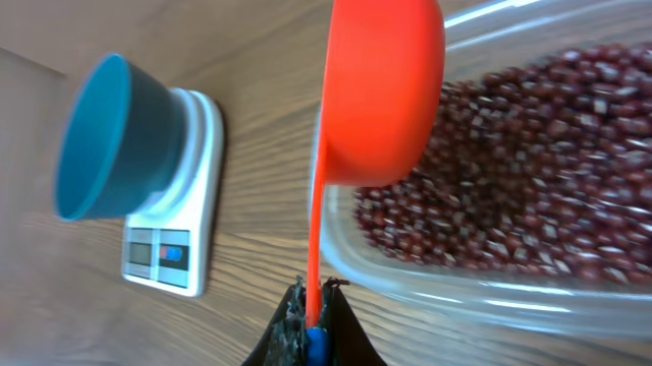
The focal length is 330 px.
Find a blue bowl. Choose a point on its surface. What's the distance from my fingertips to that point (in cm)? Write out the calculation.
Where the fingertips would meet: pixel (322, 302), depth ~ 9.5 cm
Blue bowl: pixel (120, 150), depth ~ 26.5 cm
Forward = object depth - fingertip depth = 26.5 - 9.5 = 17.0 cm
Right of the fingertips ~ -16.3 cm
Down from the fingertips ~ -5.9 cm
Distance = sqrt(forward**2 + right**2 + down**2) = sqrt(17.0**2 + (-16.3)**2 + (-5.9)**2) = 24.3 cm
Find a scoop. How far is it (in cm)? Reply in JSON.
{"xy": [383, 74], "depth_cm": 8.8}
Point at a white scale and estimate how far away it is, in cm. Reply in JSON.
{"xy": [166, 244], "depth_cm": 34.3}
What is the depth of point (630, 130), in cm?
12.5
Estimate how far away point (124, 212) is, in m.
0.313
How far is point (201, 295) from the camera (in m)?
0.320
